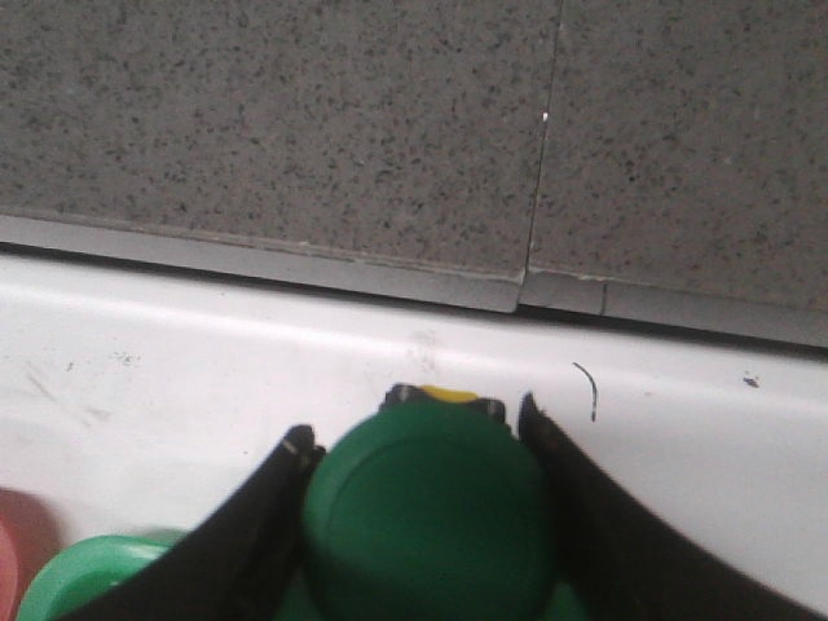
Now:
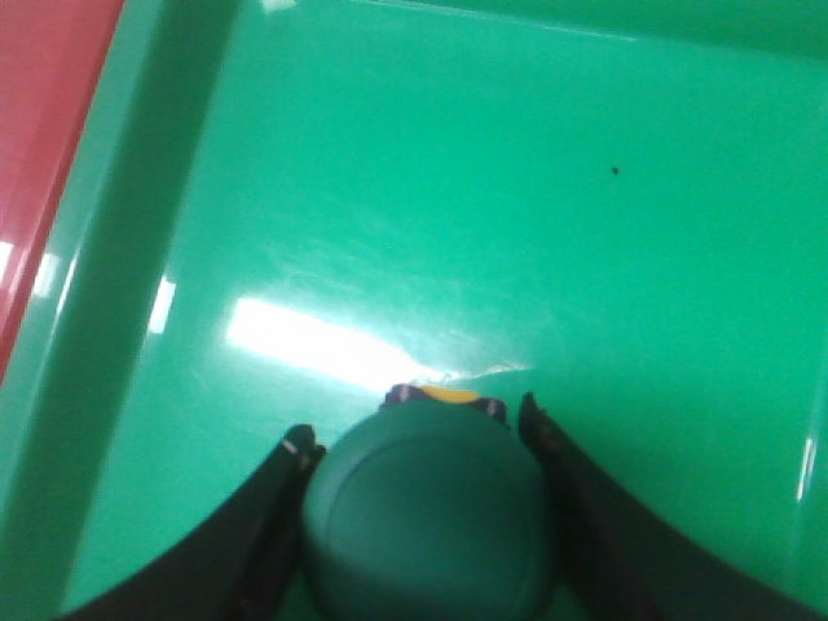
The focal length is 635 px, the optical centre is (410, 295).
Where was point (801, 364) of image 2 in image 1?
out of view
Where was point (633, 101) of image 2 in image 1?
out of view
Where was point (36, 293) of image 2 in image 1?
out of view
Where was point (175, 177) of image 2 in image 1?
out of view
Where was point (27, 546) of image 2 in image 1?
out of view
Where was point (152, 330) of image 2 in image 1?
out of view
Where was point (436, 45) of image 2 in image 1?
out of view
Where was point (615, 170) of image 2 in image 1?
out of view
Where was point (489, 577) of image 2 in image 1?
moved
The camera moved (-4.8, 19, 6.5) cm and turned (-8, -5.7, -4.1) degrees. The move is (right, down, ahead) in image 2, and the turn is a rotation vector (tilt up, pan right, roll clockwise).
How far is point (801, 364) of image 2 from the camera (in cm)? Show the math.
Same point in image 1: out of view, so can't triangulate
Estimated depth ≈ 19.3 cm
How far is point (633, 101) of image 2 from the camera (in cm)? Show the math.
Same point in image 1: out of view, so can't triangulate
Estimated depth ≈ 21.2 cm
